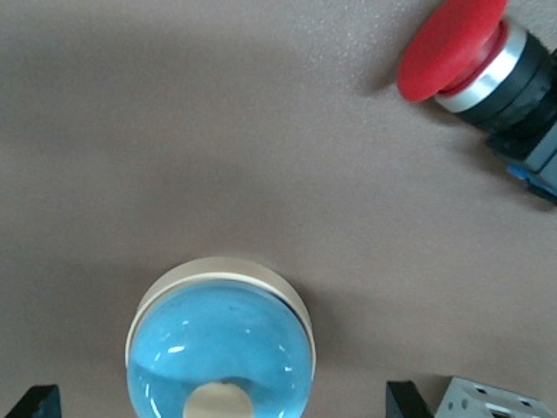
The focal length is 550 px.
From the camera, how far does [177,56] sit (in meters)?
0.17

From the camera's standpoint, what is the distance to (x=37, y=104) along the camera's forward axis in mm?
171

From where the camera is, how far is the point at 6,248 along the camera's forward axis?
18.4 centimetres

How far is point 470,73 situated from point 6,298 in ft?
0.54

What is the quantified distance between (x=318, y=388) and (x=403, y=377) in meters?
0.03

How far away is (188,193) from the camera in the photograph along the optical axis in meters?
0.18

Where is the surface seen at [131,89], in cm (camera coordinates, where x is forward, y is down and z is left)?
(17.0, -3.8, 4.6)

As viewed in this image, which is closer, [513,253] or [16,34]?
[16,34]

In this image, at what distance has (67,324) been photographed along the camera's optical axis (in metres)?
0.19

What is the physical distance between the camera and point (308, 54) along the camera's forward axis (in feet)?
0.56

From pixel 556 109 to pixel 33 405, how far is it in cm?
15.7

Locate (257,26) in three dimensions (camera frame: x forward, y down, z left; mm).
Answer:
(167, -56, 7)

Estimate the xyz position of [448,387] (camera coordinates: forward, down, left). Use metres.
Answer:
(0.205, 0.065, -0.062)

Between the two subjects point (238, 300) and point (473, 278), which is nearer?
point (238, 300)

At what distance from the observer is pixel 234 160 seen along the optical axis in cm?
17.8

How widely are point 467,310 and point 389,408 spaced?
0.06m

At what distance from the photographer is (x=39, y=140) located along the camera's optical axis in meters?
0.17

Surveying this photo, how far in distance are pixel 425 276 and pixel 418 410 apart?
66 millimetres

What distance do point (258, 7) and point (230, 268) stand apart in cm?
8.2

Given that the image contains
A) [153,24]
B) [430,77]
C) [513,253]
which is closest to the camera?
[430,77]

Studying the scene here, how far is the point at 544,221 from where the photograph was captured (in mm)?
188

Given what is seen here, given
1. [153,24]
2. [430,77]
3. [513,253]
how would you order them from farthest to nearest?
1. [513,253]
2. [153,24]
3. [430,77]

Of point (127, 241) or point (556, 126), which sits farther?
point (127, 241)
